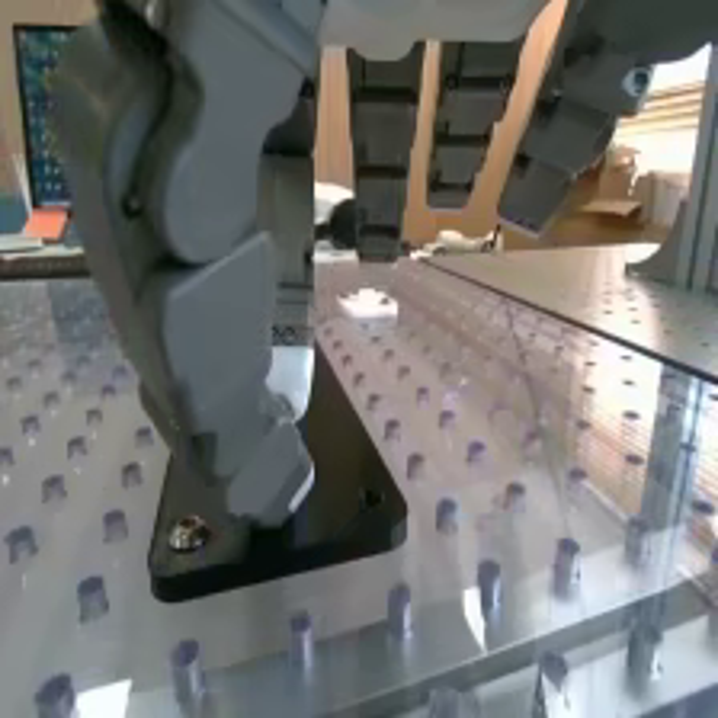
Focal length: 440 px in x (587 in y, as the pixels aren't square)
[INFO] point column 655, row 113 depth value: 2.84 m
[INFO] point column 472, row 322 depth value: 0.31 m
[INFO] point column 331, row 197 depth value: 1.22 m
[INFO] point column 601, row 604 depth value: 0.11 m
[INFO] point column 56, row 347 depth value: 0.28 m
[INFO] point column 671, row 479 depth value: 0.15 m
